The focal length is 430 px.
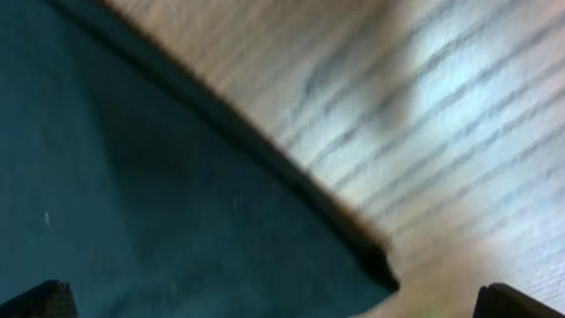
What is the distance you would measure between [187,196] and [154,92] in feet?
0.124

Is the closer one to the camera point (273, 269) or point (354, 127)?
point (354, 127)

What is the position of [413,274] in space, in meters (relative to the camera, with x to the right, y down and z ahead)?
(0.047, 0.042, 0.158)

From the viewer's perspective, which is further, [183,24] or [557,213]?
[557,213]

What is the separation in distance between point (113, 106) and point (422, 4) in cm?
8.3

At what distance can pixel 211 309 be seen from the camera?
0.565 ft

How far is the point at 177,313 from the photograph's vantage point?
0.573ft

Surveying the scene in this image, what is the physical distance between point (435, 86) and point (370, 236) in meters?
0.058

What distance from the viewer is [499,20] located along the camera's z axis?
0.101 meters

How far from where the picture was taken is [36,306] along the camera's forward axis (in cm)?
8.0

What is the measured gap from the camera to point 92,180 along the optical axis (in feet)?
0.435

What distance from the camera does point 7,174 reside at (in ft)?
0.431

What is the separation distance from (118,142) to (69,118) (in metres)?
0.015

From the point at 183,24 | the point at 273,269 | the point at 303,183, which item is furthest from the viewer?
the point at 273,269

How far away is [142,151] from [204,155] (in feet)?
0.060

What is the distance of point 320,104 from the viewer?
0.115 m

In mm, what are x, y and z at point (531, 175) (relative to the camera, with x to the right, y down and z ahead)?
(74, 5, 129)

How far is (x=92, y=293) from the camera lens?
0.550 ft

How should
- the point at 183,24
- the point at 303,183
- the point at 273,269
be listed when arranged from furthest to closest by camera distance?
the point at 273,269 → the point at 303,183 → the point at 183,24

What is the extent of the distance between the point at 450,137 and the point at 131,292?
12.8cm

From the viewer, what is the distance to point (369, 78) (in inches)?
4.35

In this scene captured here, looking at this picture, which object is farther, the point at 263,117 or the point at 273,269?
the point at 273,269

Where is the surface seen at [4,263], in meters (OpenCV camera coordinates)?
(-0.103, 0.039, 0.158)
